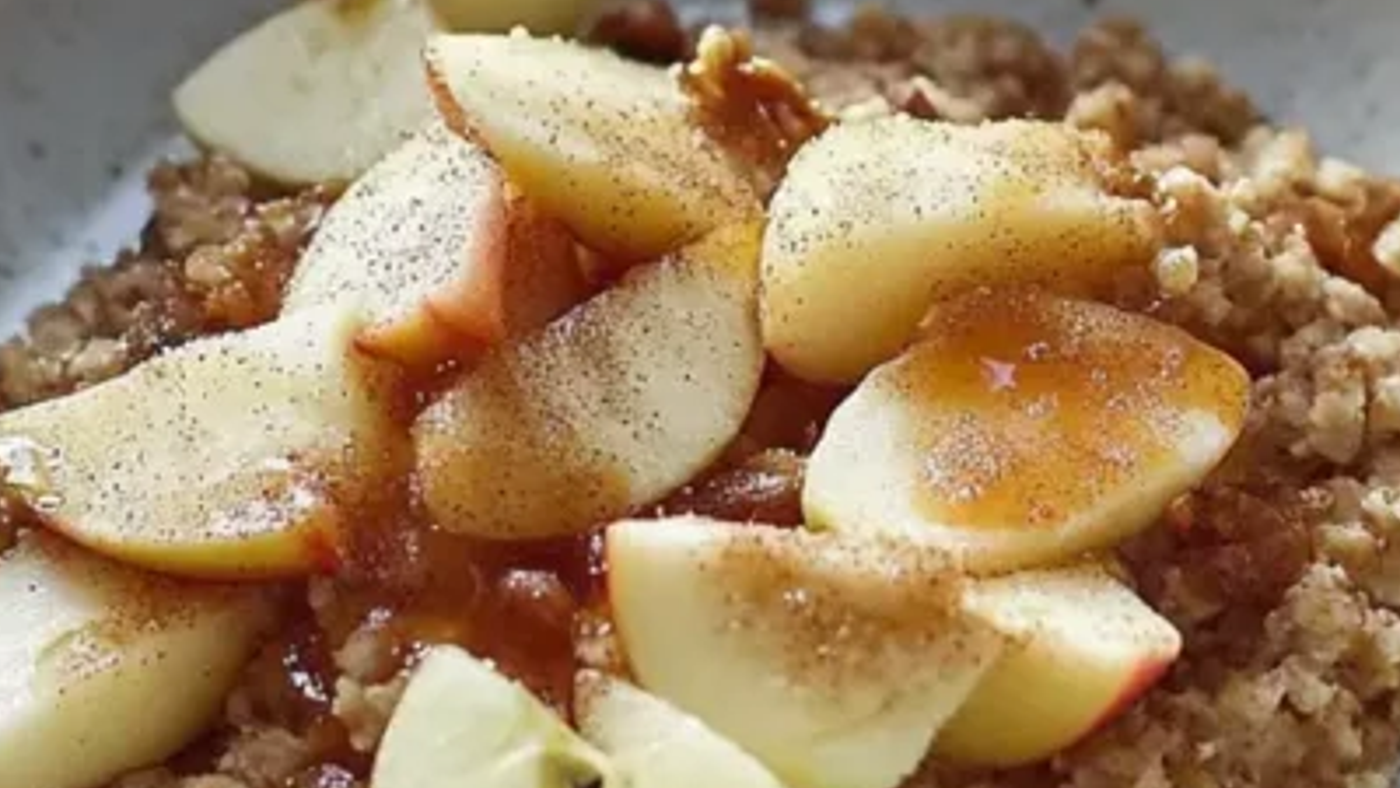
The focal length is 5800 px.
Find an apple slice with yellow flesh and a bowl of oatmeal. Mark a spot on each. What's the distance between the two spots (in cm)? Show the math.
Apple slice with yellow flesh: pixel (1027, 432), depth: about 56.8 cm
Bowl of oatmeal: pixel (680, 453), depth: about 57.5 cm
Offset in the image plane: about 3.4 cm
Depth offset = 57.5 - 56.8 = 0.7 cm
Total distance = sqrt(offset in the image plane^2 + depth offset^2) = sqrt(3.4^2 + 0.7^2) = 3.5 cm
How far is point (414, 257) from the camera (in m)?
0.586
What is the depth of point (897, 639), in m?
0.547
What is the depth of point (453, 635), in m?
0.570
